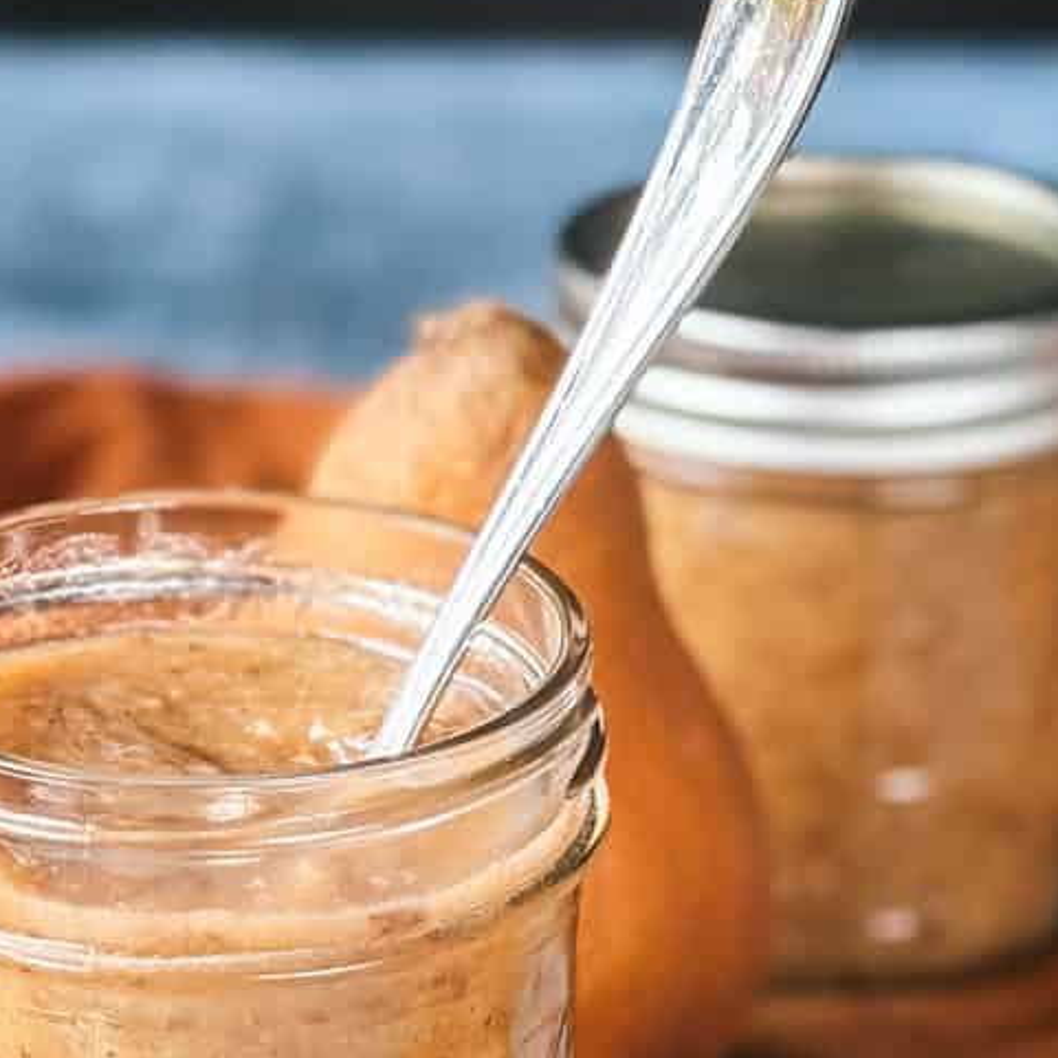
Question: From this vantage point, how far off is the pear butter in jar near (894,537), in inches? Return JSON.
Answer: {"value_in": 28.5}

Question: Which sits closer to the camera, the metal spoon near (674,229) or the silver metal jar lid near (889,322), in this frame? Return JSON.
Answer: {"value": "metal spoon"}

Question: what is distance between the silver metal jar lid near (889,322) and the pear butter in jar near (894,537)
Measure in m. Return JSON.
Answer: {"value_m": 0.026}

